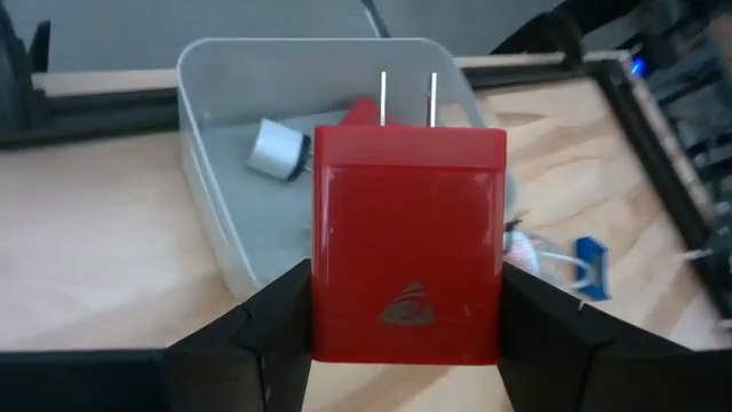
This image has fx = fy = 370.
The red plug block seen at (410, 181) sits 82 millimeters from the camera.
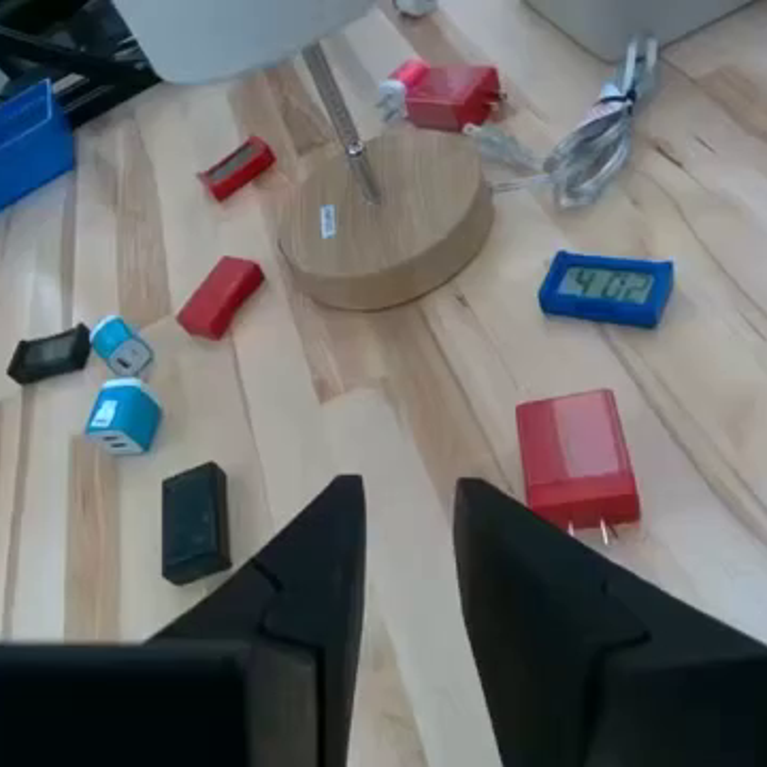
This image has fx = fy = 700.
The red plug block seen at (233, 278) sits 482 millimeters from the camera.
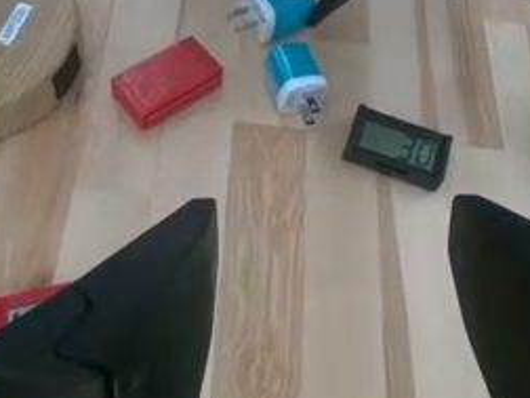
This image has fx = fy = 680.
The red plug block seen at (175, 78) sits 425 millimeters from the camera.
